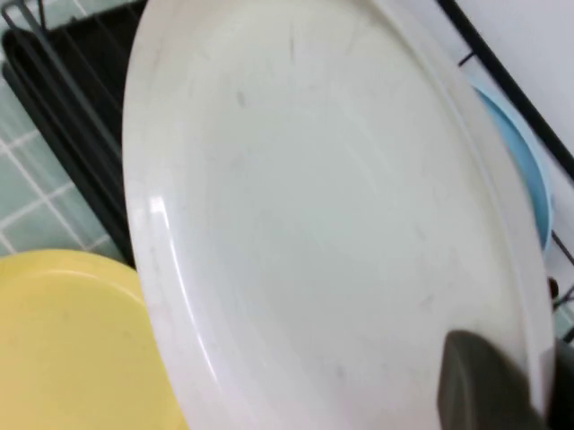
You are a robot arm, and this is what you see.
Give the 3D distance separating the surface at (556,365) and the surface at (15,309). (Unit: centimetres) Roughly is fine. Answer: 37 centimeters
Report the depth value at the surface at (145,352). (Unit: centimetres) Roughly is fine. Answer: 41 centimeters
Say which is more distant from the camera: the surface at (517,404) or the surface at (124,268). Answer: the surface at (124,268)
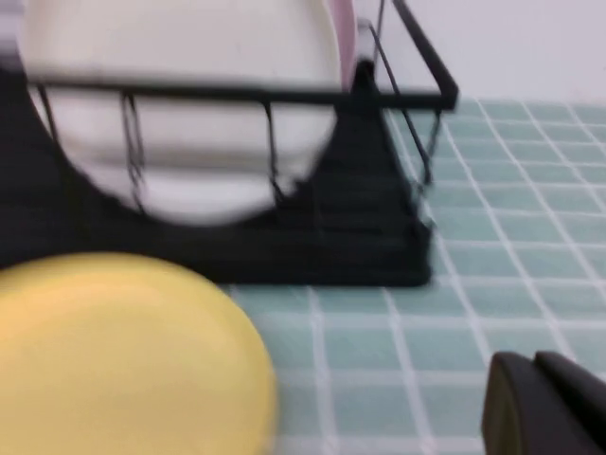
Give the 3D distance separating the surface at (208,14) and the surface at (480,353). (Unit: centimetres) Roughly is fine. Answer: 28 centimeters
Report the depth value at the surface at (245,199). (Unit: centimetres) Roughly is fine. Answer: 42 centimeters
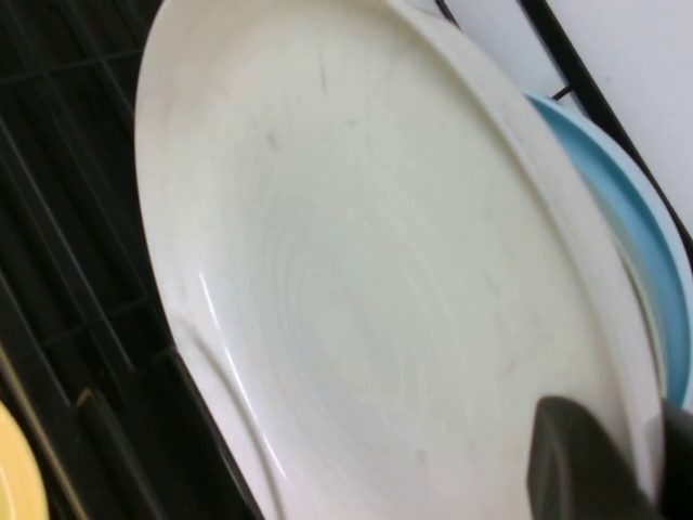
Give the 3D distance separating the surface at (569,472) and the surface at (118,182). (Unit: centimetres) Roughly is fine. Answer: 33 centimeters
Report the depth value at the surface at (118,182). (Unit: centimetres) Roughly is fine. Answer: 37 centimeters
